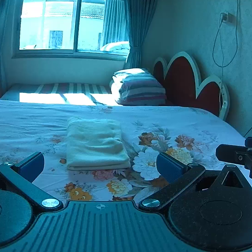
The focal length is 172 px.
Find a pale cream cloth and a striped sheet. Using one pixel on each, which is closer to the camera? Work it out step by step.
Pale cream cloth: pixel (95, 143), depth: about 55.1 cm
Striped sheet: pixel (64, 91), depth: about 198.7 cm
Compare the depths: 55.1 < 198.7
Closer to the camera: pale cream cloth
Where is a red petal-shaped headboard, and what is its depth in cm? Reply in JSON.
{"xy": [190, 82], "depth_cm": 149.1}
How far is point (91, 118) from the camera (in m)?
0.759
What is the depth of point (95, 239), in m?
0.047
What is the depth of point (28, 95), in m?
1.748
